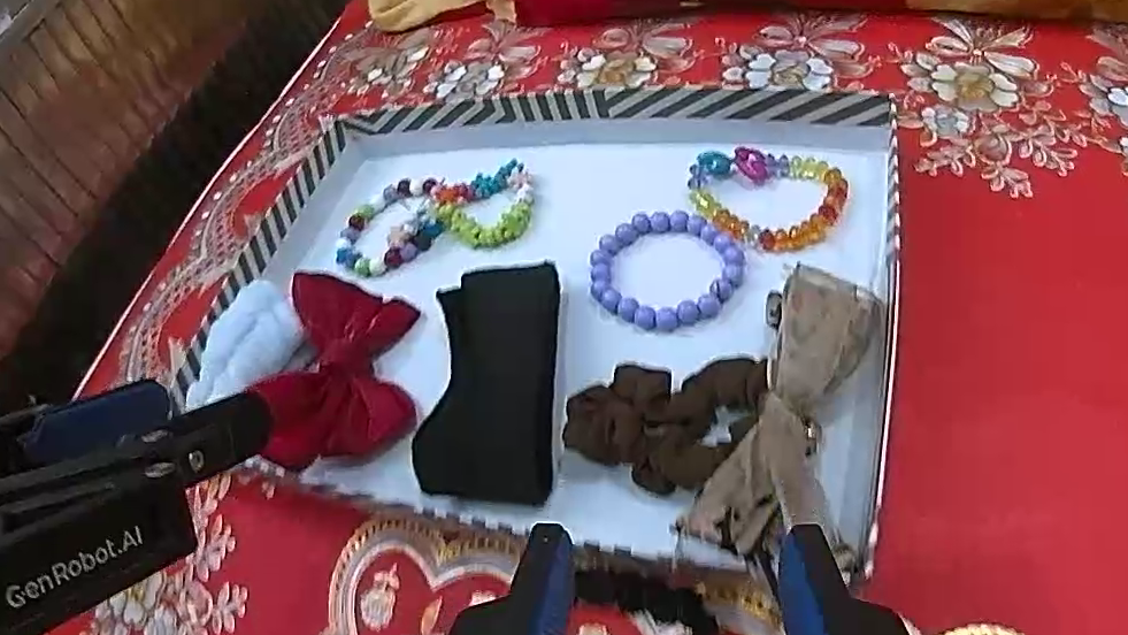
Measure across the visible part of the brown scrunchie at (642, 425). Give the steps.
Physical size ≈ 4.4 cm
Edge pixels: (662, 371), (669, 492)
Size in pixels = √((669 − 662)² + (492 − 371)²) = 121 px
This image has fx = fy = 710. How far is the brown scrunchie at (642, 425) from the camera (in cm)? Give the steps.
Distance = focal length × physical size ÷ size in pixels = 710 × 4.4 ÷ 121 = 25.8 cm
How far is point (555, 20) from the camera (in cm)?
45.7
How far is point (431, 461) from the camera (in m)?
0.25
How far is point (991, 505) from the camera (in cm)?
23.3
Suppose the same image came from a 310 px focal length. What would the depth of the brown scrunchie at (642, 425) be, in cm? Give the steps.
Distance = focal length × physical size ÷ size in pixels = 310 × 4.4 ÷ 121 = 11.3 cm
